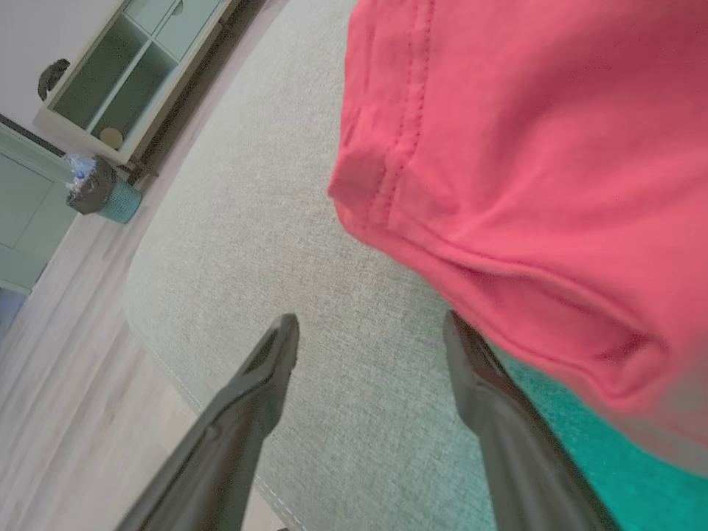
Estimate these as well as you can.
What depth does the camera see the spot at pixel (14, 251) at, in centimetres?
241.3 cm

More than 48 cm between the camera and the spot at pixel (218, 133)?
no

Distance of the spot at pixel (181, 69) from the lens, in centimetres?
186.5 cm

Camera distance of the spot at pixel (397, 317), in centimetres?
13.5 cm

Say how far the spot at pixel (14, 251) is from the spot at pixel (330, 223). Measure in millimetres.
3156 mm

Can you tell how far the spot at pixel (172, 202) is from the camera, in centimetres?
37.2 cm

